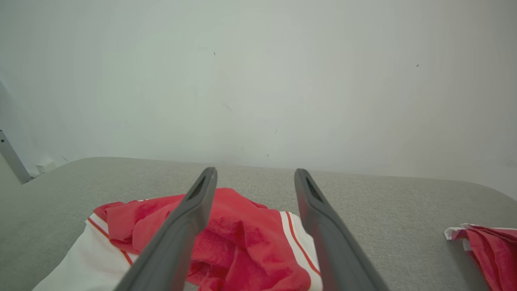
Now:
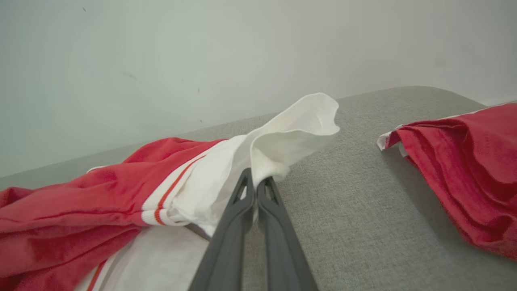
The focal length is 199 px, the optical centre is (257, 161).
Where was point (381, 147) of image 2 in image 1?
[447, 237]
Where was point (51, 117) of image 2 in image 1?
[155, 120]
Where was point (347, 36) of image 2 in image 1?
[420, 121]
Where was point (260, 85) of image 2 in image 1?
[330, 141]
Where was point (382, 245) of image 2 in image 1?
out of view
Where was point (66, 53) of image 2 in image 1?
[188, 79]
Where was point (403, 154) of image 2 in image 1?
[465, 248]
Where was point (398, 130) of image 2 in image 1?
[466, 229]
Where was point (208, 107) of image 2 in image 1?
[279, 147]
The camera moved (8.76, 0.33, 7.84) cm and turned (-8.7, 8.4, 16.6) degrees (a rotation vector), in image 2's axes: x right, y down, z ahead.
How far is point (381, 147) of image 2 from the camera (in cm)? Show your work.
In image 1: (447, 237)
Lens distortion: too large to triangulate
Depth by eye ≈ 20.0 cm
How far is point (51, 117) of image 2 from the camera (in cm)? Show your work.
In image 1: (155, 120)
Lens distortion: too large to triangulate
Depth by eye ≈ 56.7 cm
